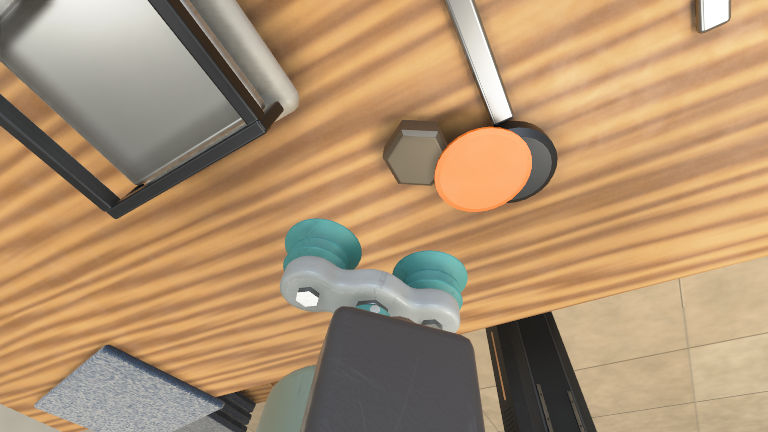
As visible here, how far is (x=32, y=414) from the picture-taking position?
1005 mm

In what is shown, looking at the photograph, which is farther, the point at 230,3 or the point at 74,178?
the point at 74,178

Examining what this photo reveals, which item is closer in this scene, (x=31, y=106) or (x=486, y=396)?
(x=31, y=106)

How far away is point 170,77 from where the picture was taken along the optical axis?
33.1 centimetres

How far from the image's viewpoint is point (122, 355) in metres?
0.755

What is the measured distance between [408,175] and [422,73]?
4.39 inches

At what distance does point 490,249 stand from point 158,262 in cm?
53.7

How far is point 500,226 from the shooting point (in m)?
0.494

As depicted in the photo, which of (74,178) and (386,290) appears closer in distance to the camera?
(386,290)

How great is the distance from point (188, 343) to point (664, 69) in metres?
0.882

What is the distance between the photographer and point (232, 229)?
1.751 feet

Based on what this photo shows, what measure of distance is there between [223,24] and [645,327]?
2170mm

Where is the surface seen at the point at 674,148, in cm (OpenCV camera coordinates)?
(33.6, -7.8, 41.0)

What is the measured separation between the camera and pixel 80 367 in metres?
0.792

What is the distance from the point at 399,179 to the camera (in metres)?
0.417

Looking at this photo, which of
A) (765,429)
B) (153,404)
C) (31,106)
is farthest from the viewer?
(765,429)

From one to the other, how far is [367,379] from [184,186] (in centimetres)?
51.5

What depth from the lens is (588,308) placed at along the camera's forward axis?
171.3cm

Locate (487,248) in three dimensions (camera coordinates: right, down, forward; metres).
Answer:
(0.152, 0.048, 0.520)

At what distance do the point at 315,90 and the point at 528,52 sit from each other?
0.753 feet

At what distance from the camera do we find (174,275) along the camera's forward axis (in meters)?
0.606

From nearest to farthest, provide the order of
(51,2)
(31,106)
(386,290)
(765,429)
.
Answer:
(386,290), (51,2), (31,106), (765,429)

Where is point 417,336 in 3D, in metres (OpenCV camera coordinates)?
(0.007, 0.025, 0.073)
